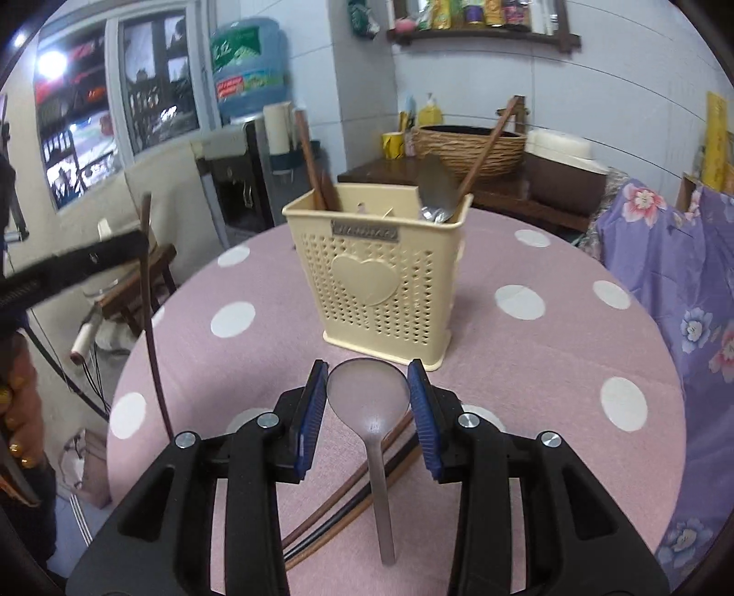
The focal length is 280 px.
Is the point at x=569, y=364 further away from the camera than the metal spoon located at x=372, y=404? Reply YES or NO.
YES
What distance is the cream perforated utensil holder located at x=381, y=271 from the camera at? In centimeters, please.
21.0cm
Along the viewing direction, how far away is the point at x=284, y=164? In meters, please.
0.800m
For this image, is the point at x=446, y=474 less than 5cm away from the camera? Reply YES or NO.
NO
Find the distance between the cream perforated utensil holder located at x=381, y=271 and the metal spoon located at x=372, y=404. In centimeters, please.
11.6cm
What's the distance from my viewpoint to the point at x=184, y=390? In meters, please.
0.262m
